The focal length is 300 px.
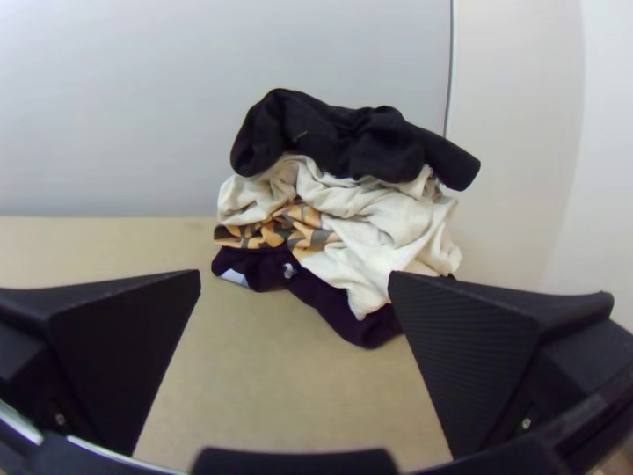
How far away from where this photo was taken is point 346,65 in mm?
553

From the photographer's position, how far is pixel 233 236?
0.369 m

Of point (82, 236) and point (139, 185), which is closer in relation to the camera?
point (82, 236)

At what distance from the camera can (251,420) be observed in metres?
0.198

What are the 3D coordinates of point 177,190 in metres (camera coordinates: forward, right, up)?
(0.549, -0.276, 0.089)

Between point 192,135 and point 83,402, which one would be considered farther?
point 192,135

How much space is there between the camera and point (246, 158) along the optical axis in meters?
0.281

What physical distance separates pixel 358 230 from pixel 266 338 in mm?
138

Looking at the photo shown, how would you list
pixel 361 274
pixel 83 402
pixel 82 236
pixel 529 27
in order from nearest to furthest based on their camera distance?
1. pixel 83 402
2. pixel 361 274
3. pixel 82 236
4. pixel 529 27

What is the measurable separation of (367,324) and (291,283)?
0.357ft

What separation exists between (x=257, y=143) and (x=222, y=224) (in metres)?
0.132

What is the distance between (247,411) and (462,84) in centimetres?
81.8

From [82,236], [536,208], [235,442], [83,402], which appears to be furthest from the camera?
[536,208]

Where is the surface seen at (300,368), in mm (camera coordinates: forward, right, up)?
(255, -13, -119)

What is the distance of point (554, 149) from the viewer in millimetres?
910

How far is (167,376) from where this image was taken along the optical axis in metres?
0.219

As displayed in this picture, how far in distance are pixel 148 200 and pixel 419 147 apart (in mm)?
515

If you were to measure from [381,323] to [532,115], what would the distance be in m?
0.989

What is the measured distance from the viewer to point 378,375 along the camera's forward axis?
0.253m

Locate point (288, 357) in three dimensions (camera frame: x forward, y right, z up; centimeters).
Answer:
(26.7, -2.4, -11.3)

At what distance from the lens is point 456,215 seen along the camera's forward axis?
82.0cm

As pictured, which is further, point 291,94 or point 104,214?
point 104,214

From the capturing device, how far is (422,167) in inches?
10.44
